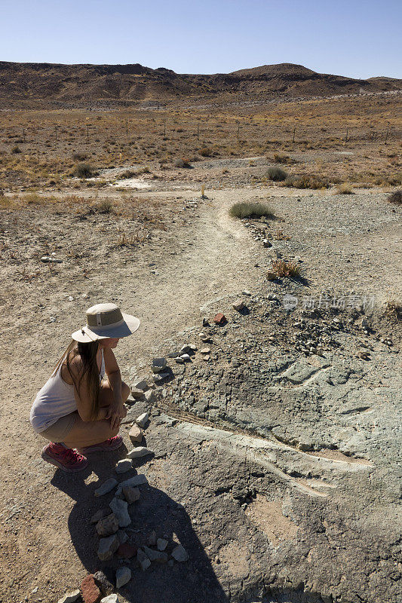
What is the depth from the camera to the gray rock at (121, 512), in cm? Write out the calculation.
Opposite edges: (114, 497), (128, 526)
Physical span across the line of sight ≈ 25.2 cm
Span in the image = √((128 - 114)² + (526 - 497)²) = 32 px
Focal length ≈ 370 px
Distance from the camera = focal length · physical span / span in the image = 370 · 25.2 / 32 = 291.4 cm
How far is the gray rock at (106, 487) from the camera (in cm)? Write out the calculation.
Opposite edges: (95, 496), (115, 479)
Physical span across the line of sight ≈ 22.4 cm
Span in the image = √((115 - 95)² + (496 - 479)²) = 26 px
Distance from the camera = focal length · physical span / span in the image = 370 · 22.4 / 26 = 318.8 cm
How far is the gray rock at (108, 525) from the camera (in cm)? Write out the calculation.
Opposite edges: (96, 532), (117, 521)
Physical span across the line of sight ≈ 17.7 cm
Span in the image = √((117 - 96)² + (532 - 521)²) = 24 px
Distance from the camera = focal length · physical span / span in the image = 370 · 17.7 / 24 = 272.9 cm
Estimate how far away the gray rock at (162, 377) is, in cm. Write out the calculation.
Opposite edges: (152, 378), (170, 375)
Physical span across the line of sight ≈ 22.7 cm
Span in the image = √((170 - 152)² + (378 - 375)²) = 18 px
Distance from the camera = focal length · physical span / span in the image = 370 · 22.7 / 18 = 466.6 cm
